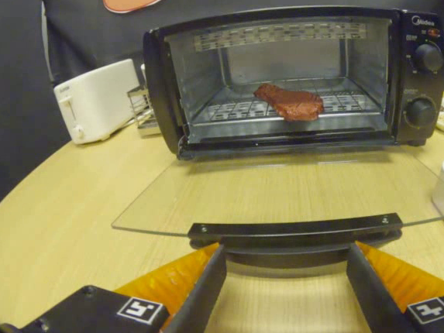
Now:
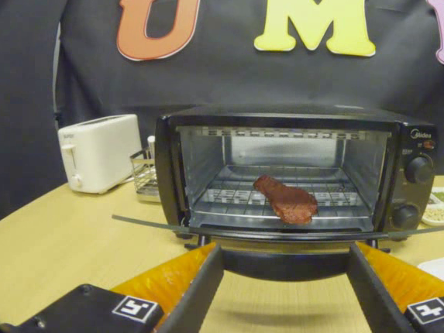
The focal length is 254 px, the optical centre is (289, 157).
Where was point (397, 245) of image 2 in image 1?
[415, 150]
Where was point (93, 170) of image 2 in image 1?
[92, 117]
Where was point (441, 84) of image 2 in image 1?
[442, 6]
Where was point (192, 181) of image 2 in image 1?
[187, 94]
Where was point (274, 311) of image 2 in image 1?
[286, 219]
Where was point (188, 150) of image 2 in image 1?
[180, 62]
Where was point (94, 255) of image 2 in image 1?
[95, 193]
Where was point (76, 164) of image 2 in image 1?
[75, 115]
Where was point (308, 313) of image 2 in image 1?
[325, 218]
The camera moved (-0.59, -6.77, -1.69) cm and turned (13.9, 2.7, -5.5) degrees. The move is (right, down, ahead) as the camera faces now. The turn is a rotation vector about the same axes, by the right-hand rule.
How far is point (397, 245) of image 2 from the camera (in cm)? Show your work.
Same point in image 1: (415, 150)
Lens distortion: too large to triangulate
Depth ≈ 32.5 cm
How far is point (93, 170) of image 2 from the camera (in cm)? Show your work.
Same point in image 1: (92, 117)
Lens distortion: too large to triangulate
Depth ≈ 41.3 cm
